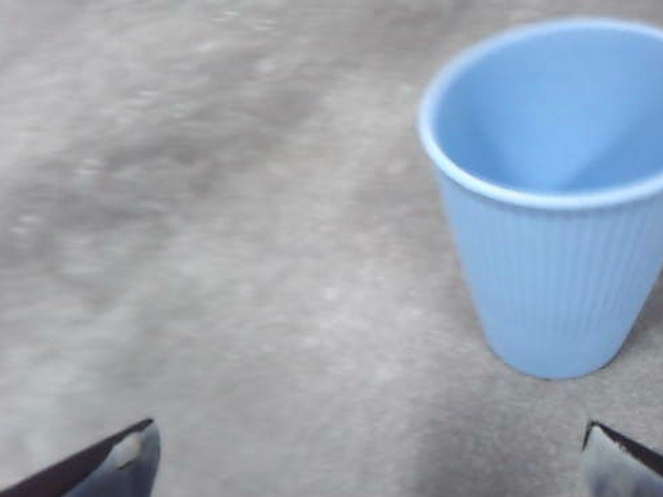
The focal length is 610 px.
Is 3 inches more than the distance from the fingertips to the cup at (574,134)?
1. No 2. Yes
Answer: 1
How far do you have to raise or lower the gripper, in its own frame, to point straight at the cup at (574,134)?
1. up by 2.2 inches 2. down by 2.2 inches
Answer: 1
